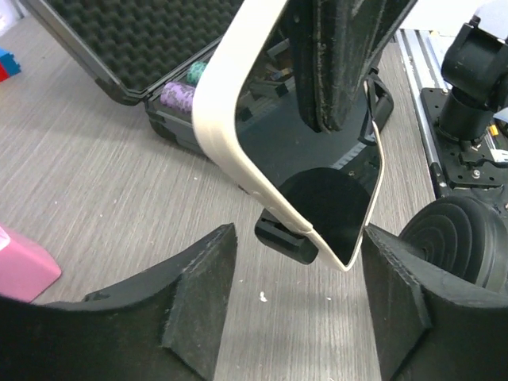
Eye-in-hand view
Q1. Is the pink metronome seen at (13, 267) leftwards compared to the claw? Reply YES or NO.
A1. YES

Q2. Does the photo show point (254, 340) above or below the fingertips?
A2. below

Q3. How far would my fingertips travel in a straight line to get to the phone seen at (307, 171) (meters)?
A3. about 0.037 m

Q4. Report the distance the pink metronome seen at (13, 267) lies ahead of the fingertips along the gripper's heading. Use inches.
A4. about 2.1 in

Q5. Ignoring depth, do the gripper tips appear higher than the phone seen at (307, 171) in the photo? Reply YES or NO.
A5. NO

